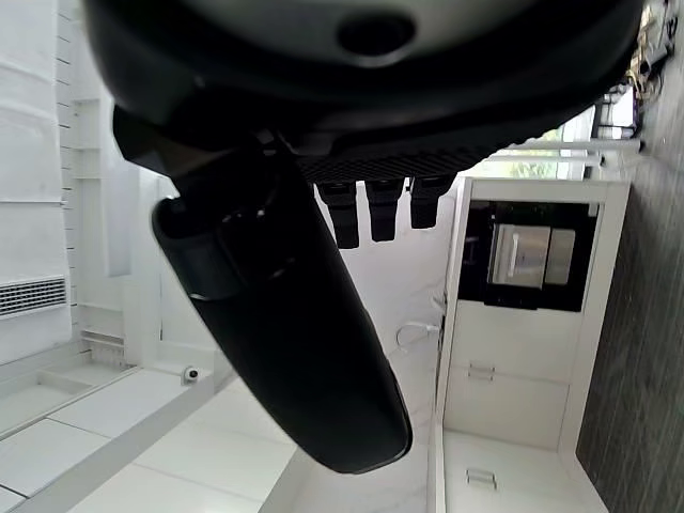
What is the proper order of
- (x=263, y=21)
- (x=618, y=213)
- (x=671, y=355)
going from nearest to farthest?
(x=263, y=21)
(x=671, y=355)
(x=618, y=213)

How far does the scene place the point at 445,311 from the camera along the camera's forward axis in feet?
5.610

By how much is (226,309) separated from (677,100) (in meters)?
1.768

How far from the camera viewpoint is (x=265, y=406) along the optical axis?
7.9cm

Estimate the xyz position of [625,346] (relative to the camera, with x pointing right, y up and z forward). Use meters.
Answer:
(1.193, -0.339, 1.338)

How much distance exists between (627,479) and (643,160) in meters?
1.276

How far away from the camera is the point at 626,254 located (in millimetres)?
1393

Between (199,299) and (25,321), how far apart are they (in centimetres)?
197.7

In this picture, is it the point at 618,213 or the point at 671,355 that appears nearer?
the point at 671,355

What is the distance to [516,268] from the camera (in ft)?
4.551

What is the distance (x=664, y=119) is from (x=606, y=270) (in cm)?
63.6

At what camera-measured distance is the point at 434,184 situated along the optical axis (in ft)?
0.380

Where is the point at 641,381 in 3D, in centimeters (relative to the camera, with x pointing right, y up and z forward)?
(115.6, -44.3, 122.1)

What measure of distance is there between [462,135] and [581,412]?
2032 mm

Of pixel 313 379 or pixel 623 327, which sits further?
pixel 623 327

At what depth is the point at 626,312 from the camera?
135.0cm

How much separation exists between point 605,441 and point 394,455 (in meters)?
1.899

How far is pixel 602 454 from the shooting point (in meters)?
1.414

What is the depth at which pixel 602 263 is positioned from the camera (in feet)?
4.777

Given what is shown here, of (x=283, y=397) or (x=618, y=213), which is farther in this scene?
(x=618, y=213)

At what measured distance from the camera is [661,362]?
1.129m

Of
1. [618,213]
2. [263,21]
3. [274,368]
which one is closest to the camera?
[263,21]

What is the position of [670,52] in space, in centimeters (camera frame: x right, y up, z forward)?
(125.6, 81.0, 118.1)
